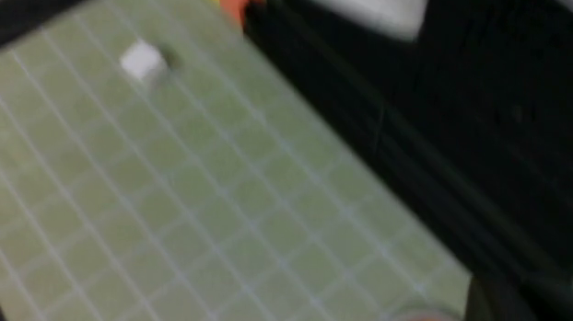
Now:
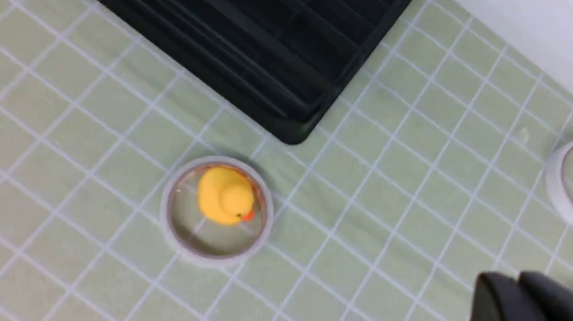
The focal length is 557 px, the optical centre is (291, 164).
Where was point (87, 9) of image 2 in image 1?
[341, 149]
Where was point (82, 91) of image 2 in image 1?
[322, 223]
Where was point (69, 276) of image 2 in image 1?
out of view
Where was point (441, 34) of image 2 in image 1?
out of view
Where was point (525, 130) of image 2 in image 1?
out of view
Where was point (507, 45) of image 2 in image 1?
out of view
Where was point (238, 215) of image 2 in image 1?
out of view
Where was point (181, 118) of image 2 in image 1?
[404, 264]
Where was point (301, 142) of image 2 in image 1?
hidden
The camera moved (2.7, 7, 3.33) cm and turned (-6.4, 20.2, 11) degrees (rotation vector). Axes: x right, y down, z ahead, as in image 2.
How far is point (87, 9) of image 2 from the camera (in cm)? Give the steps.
Match in image 1: (341, 149)
Lens distortion: small
Corrected for the turn = (341, 149) rotated by (6.4, -20.2, -11) degrees = (131, 94)
Shift in y = 94 - 9 = 85 px
Pixels from centre = 94 - 164 = -70 px
Depth = (focal length * move down - pixels from centre * move ahead) / shift = (557 * 7 - (-70) * 3.33) / 85 = (3899 - (-233.1)) / 85 = 4132.1 / 85 = 48.6 cm
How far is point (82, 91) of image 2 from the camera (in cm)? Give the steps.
Match in image 1: (322, 223)
Lens distortion: small
Corrected for the turn = (322, 223) rotated by (6.4, -20.2, -11) degrees = (127, 174)
Shift in y = 174 - 91 = 83 px
Pixels from centre = 174 - 164 = 10 px
Depth = (focal length * move down - pixels from centre * move ahead) / shift = (557 * 7 - 10 * 3.33) / 83 = (3899 - 33.3) / 83 = 3865.7 / 83 = 46.6 cm
